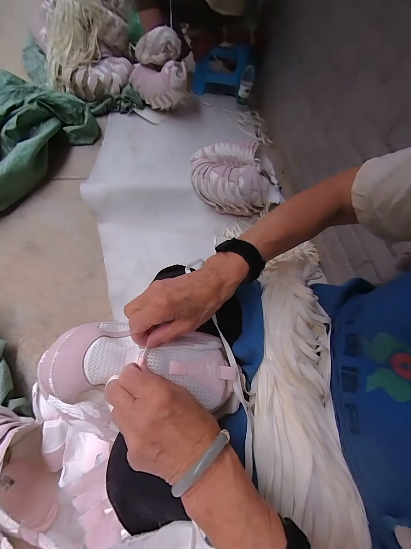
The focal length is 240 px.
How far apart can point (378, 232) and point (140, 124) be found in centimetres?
139.3

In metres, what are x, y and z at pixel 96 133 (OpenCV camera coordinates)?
(-0.556, -0.715, 1.210)

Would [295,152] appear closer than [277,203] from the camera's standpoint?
No

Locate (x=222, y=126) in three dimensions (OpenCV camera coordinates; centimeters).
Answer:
(9.9, -84.5, 136.1)

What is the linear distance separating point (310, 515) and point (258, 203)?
2.872 ft

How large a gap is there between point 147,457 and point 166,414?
3.8 centimetres

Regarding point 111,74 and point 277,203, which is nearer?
point 277,203

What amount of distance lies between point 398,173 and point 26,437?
748 millimetres

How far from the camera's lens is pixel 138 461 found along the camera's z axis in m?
0.204

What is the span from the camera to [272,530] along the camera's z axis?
0.180 metres

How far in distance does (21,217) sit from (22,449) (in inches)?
32.80

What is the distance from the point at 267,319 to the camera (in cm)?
34.2

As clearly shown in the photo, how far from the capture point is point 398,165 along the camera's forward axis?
242 mm

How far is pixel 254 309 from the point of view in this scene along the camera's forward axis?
0.348 m

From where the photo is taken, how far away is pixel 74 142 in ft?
3.739

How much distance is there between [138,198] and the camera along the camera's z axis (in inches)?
35.83

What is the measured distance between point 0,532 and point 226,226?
93.2cm

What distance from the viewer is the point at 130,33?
55.16 inches

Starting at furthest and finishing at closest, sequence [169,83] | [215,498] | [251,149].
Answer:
[169,83] > [251,149] > [215,498]

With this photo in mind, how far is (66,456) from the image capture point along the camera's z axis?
47.6 cm

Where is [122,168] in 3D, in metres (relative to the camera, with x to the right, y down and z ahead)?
(-0.406, -0.522, 1.169)

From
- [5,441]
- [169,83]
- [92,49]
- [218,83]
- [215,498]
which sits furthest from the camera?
[218,83]

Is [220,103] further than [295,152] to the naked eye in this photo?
Yes
